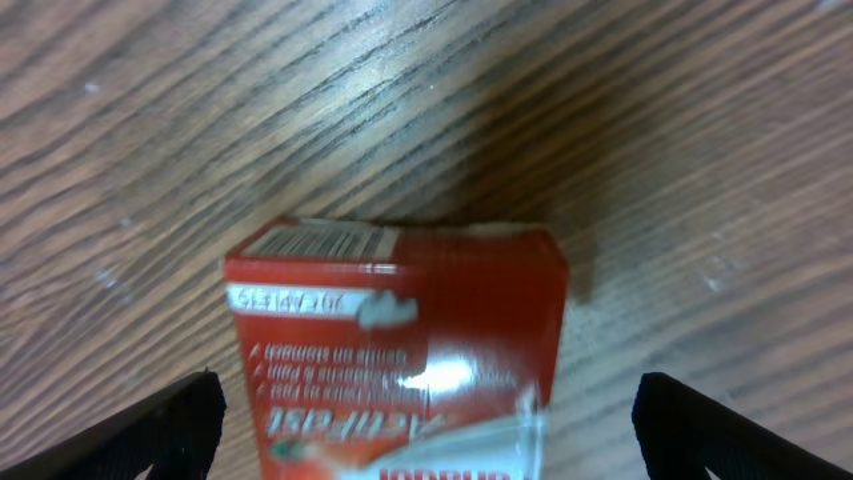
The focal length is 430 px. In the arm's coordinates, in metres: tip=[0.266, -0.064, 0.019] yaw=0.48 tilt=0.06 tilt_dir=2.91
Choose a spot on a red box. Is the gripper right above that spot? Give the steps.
Red box: at (397, 320)
Going straight down, the gripper lands at: (421, 397)
Gap right in the picture ≈ -0.005 m
Gap up in the picture ≈ 0.019 m
Picture right, in the arm's axes = (cos(yaw), sin(yaw)) = (cos(0.48), sin(0.48)) = (0.887, 0.462)
Picture up, in the arm's axes = (-sin(yaw), cos(yaw)) = (-0.462, 0.887)
Move = gap right · picture right + gap up · picture up = -0.005 · (0.887, 0.462) + 0.019 · (-0.462, 0.887) = (-0.013, 0.015) m
Goal = tip + move = (0.266, -0.064) + (-0.013, 0.015) = (0.253, -0.049) m
Length of the move = √((-0.013)² + 0.015²) = 0.01985 m
Lined up (within 0.02 m)? 0.01985 < 0.02, so yes
